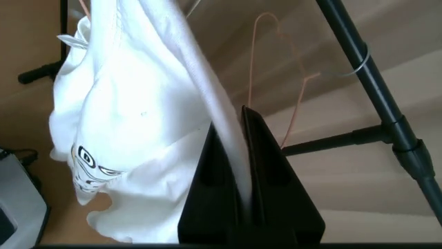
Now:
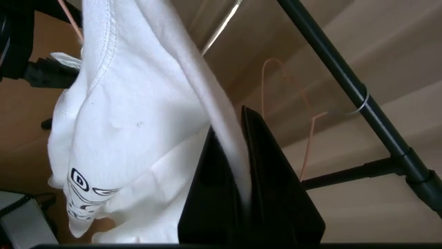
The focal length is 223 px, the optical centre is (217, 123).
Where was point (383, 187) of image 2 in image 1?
[366, 156]
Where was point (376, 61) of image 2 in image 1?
[379, 23]
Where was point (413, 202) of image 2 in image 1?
[392, 171]
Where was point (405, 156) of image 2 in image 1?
[396, 124]
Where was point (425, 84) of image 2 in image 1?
[427, 51]
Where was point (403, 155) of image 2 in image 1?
[395, 122]
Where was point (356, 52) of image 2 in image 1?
[359, 12]
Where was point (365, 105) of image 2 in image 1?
[363, 66]
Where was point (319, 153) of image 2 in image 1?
[307, 120]
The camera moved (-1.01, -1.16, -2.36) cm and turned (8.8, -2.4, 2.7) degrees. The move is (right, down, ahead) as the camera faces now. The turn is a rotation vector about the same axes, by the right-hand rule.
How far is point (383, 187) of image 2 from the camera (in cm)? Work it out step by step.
In image 1: (366, 156)
Lens distortion: small
Without the rotation = (366, 156) rotated by (-8.8, 2.4, -2.7) degrees = (388, 186)
Shift in x = 388 - 383 = 5 px, too small to triangulate
Estimated depth ≈ 53.1 cm
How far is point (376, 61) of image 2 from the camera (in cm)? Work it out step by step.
In image 1: (379, 23)
Lens distortion: small
Without the rotation = (379, 23) rotated by (-8.8, 2.4, -2.7) degrees = (380, 52)
Shift in y = 52 - 61 = -9 px, too small to triangulate
Estimated depth ≈ 42.3 cm
